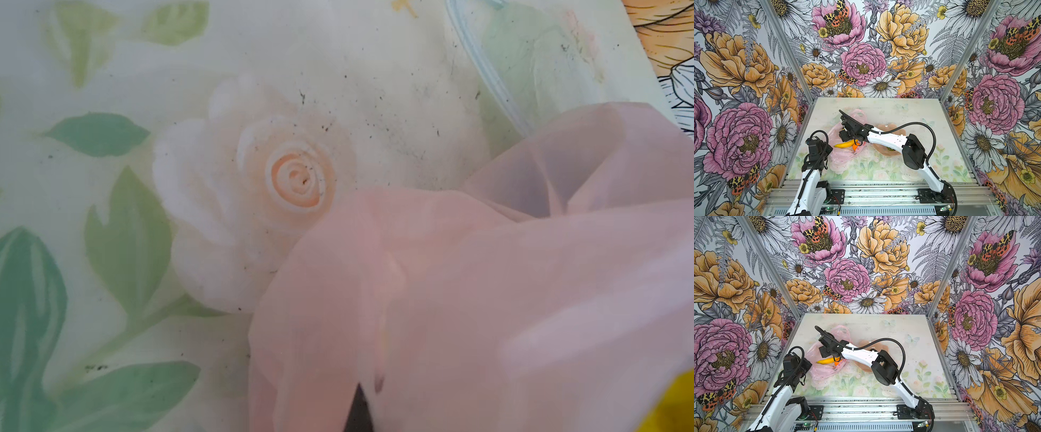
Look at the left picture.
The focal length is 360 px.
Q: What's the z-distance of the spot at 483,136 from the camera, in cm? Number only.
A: 24.2
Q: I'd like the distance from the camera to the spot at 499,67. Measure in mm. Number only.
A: 261
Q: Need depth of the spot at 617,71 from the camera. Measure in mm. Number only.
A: 370
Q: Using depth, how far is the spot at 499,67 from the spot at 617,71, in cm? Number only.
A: 22.3
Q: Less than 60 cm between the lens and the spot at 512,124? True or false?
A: True.
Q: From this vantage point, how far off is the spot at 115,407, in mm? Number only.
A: 133
